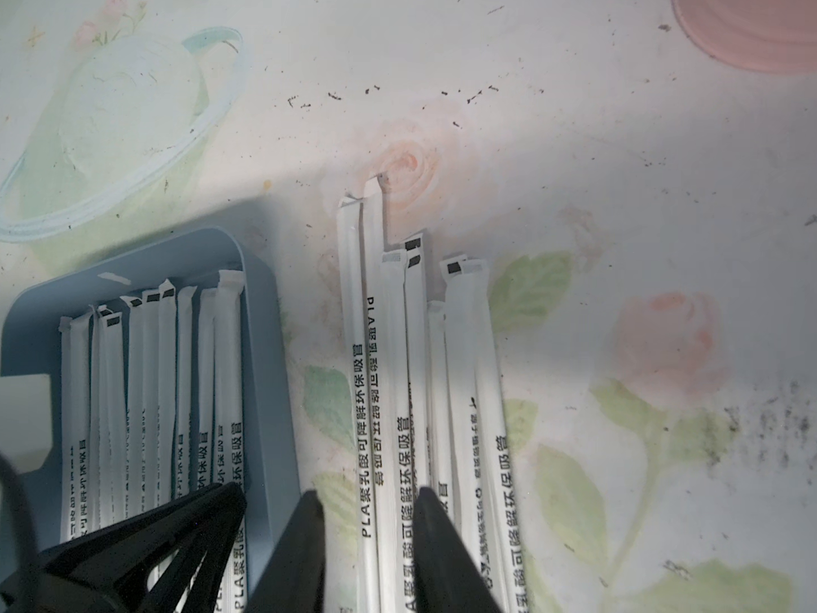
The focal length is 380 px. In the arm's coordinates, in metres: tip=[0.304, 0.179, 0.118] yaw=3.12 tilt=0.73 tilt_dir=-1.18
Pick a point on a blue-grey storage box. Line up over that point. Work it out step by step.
Blue-grey storage box: at (185, 258)
Where the gripper would land: (424, 432)
Gap right in the image ≈ -0.142 m
Gap up in the image ≈ 0.089 m
Image right, in the arm's axes = (cos(yaw), sin(yaw)) = (cos(3.12), sin(3.12)) = (-1.000, 0.022)
Image up, in the arm's axes = (-sin(yaw), cos(yaw)) = (-0.022, -1.000)
Move = gap right × image right + gap up × image up = -0.142 × (-1.000, 0.022) + 0.089 × (-0.022, -1.000) = (0.140, -0.092) m
Goal = tip + move = (0.304, 0.179) + (0.140, -0.092) = (0.444, 0.087) m
Distance to move = √(0.140² + (-0.092)²) = 0.168 m
Lined up already (within 0.02 m)? 0.168 ≥ 0.02, so no
